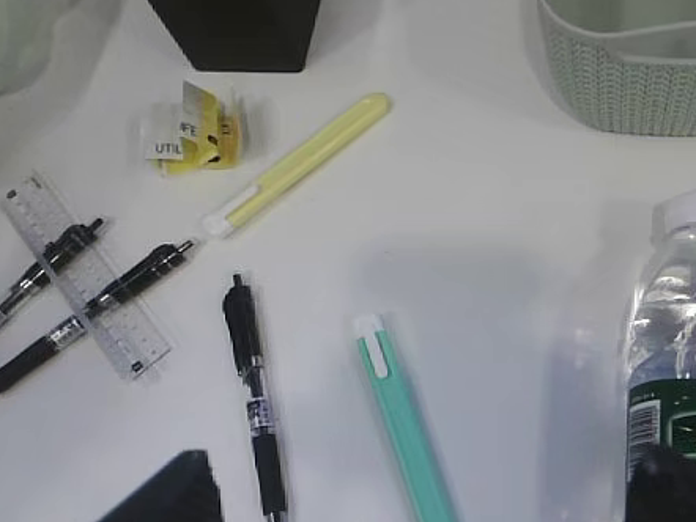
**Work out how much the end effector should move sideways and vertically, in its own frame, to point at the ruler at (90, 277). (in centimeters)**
You'd move 18.1cm left and 9.4cm down.

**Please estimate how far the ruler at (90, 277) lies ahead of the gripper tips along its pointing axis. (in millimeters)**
About 316mm along the axis.

